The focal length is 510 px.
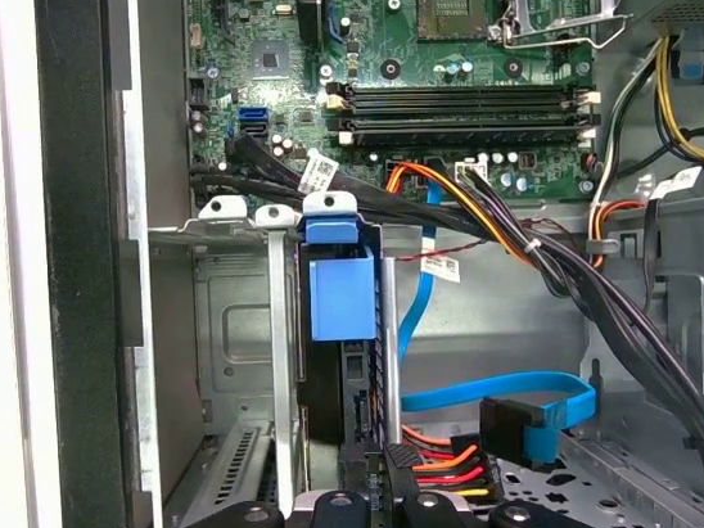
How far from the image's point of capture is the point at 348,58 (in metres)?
0.306

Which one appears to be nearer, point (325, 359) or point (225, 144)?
point (325, 359)

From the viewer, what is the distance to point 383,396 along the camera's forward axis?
177mm

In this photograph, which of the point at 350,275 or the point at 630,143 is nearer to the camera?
the point at 350,275

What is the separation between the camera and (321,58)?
0.305 metres

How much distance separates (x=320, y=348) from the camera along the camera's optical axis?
17.0cm

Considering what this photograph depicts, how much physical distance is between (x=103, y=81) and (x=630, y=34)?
29.4 cm

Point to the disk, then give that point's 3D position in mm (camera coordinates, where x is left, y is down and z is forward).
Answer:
(342, 293), at (3, 10, 166)

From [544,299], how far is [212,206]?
24.4 cm

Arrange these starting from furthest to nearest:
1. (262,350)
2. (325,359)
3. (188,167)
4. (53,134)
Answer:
(262,350)
(188,167)
(325,359)
(53,134)

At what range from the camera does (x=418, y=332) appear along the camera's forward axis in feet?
1.079

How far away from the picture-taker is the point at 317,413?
170 millimetres

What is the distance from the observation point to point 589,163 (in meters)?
0.311

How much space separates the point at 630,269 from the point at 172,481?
10.00 inches

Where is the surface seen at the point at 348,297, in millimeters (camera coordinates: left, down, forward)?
(1, 11, 166)

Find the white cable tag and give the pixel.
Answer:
[442, 270]

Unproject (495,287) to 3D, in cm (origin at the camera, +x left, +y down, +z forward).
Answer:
(-9.3, 1.5, 33.2)

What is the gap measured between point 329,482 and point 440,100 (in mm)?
224

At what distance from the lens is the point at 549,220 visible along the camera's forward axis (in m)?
0.322
